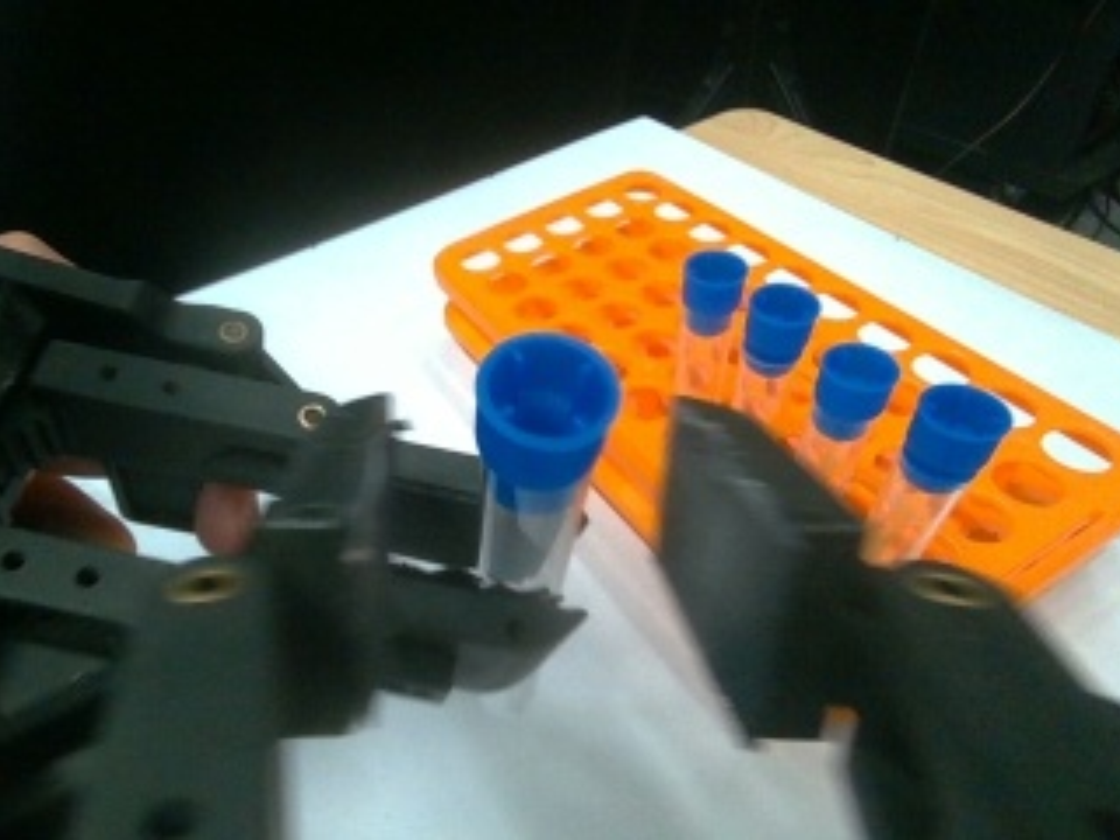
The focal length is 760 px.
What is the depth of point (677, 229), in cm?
33.3
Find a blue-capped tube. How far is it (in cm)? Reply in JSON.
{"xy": [544, 379], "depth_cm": 8.9}
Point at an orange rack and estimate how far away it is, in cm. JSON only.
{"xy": [572, 271], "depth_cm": 32.2}
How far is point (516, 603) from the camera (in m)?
0.111
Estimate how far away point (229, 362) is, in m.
0.131
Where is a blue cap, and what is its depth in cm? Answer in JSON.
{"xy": [964, 418], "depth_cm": 14.9}
